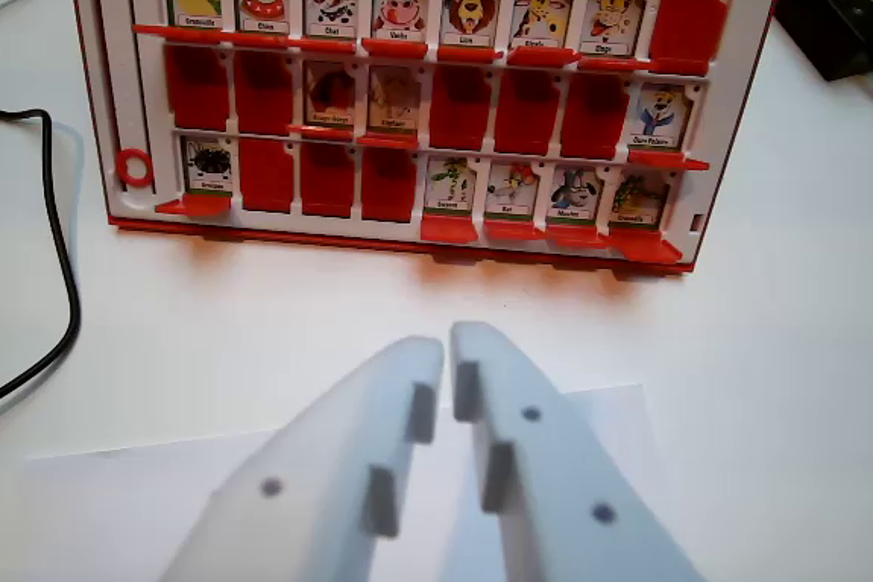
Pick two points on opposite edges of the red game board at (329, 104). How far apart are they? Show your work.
True size ~ 30.7 cm
Edges: (91, 104), (743, 104)
Size in the image = 743 - 91 = 652 px
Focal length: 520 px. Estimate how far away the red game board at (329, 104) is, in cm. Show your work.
Distance = focal length * true size / size in the image = 520 * 30.7 / 652 = 24.5 cm
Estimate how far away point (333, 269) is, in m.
0.28
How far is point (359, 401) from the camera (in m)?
0.08
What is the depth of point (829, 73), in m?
0.34
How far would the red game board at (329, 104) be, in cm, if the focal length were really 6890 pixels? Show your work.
Distance = focal length * true size / size in the image = 6890 * 30.7 / 652 = 324.4 cm
